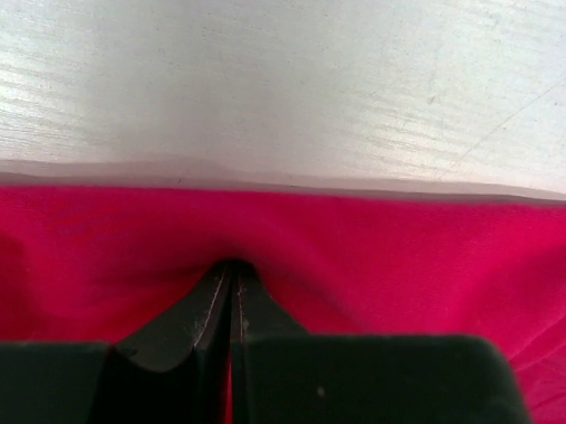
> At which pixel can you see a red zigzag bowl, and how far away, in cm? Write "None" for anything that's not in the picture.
None
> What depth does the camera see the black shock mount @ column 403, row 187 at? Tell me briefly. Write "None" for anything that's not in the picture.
None
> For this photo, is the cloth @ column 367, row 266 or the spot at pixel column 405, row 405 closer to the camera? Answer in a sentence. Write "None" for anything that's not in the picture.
Of the cloth @ column 367, row 266 and the spot at pixel column 405, row 405, the camera is closer to the spot at pixel column 405, row 405.
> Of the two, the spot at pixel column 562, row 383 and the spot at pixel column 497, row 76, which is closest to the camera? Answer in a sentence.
Comparing how far the spot at pixel column 562, row 383 and the spot at pixel column 497, row 76 are from the camera, the nearer is the spot at pixel column 497, row 76.
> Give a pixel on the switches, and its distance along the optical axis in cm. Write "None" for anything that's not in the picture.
None
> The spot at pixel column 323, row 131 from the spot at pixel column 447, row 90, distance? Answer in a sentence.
A string stretched from the spot at pixel column 323, row 131 to the spot at pixel column 447, row 90 would measure 3.7 cm.
